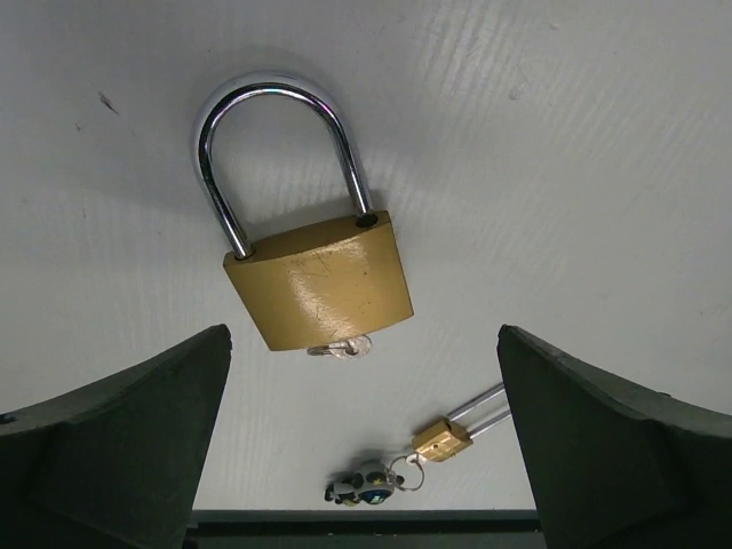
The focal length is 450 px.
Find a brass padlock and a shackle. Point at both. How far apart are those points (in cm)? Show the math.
Brass padlock: at (324, 283), depth ≈ 17.3 cm
Shackle: at (253, 85), depth ≈ 14.0 cm
Difference across the image ≈ 6.5 cm
Depth difference = 17.3 − 14.0 = 3.3 cm
Distance = √(difference across the image² + depth difference²) = √(6.5² + 3.3²) = 7.3 cm
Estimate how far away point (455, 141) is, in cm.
16.2
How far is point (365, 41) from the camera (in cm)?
13.8
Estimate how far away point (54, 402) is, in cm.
8.5
